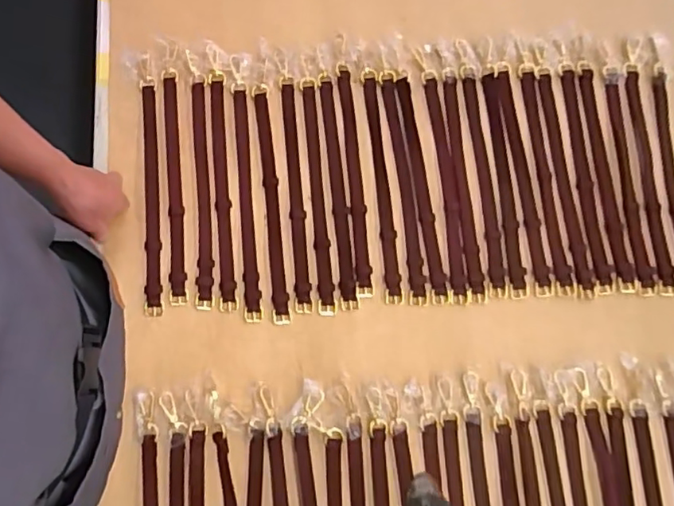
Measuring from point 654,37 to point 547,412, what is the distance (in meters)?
0.501

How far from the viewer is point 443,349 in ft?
2.318

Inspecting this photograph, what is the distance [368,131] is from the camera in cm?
75.0

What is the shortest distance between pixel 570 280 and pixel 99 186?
0.568 m

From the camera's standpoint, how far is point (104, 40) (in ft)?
2.298

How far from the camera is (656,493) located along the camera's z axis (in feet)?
2.387

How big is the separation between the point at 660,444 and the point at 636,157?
34.4 centimetres

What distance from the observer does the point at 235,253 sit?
68.5 cm

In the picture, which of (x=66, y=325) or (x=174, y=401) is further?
(x=174, y=401)

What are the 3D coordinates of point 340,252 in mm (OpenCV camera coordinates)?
(0, -2, 707)

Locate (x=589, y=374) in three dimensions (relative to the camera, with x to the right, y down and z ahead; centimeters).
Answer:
(28.4, 13.7, 73.1)

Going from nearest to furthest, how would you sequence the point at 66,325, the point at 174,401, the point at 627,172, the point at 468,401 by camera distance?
the point at 66,325
the point at 174,401
the point at 468,401
the point at 627,172

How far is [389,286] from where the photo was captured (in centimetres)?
71.3

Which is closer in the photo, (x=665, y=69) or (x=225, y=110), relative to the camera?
(x=225, y=110)

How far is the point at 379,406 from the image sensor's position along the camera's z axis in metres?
0.679

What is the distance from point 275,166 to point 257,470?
354 millimetres

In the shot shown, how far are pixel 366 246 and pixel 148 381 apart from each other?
0.997 feet

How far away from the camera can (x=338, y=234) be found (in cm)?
71.2

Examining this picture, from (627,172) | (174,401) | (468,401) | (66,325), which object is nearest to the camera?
(66,325)

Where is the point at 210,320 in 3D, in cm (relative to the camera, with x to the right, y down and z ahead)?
(-15.2, 8.0, 66.7)

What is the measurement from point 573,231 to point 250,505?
502 mm

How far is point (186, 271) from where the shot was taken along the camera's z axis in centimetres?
66.2

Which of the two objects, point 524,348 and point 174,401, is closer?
point 174,401
